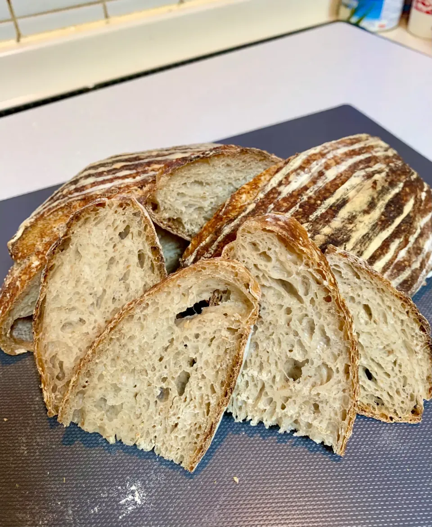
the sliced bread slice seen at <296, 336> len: 11.1 centimetres.
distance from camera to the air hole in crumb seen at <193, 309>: 39.1 centimetres.
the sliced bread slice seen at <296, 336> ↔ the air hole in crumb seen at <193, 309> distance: 5.7 centimetres.
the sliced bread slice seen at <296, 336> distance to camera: 36.7 centimetres.
